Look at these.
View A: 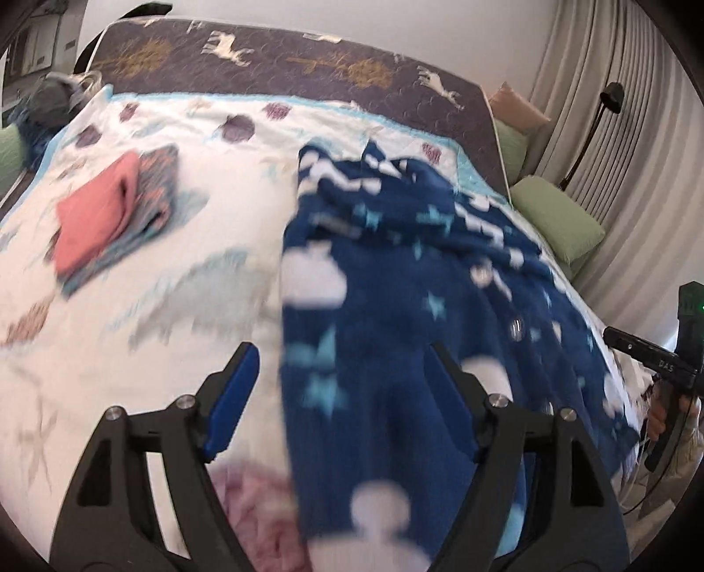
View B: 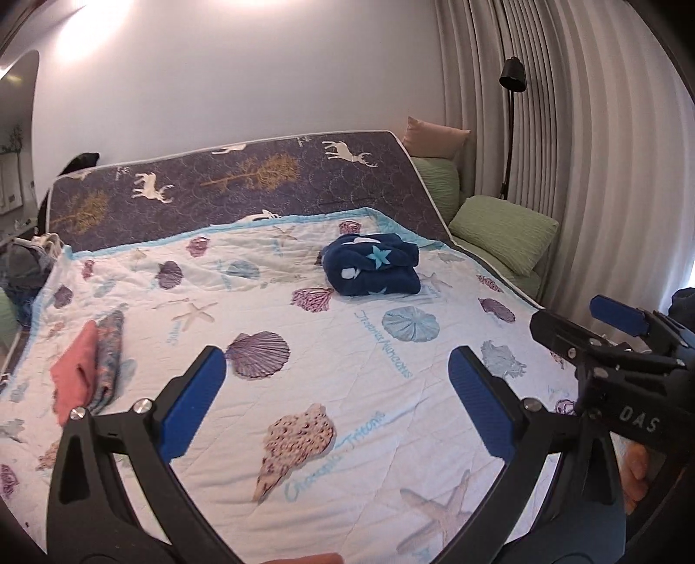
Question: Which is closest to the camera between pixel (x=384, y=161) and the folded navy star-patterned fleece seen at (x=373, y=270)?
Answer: The folded navy star-patterned fleece seen at (x=373, y=270).

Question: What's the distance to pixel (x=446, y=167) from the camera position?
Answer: 1.275 m.

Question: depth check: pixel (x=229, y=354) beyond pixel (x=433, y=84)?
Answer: No.

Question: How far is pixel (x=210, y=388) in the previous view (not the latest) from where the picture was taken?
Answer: 0.076 m.

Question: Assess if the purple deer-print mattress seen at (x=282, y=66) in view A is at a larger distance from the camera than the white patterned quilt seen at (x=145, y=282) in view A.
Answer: Yes.

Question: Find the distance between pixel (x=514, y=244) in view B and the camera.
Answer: 0.882 m.

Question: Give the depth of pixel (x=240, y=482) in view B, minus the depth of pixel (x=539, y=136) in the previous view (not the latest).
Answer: -0.905 m.

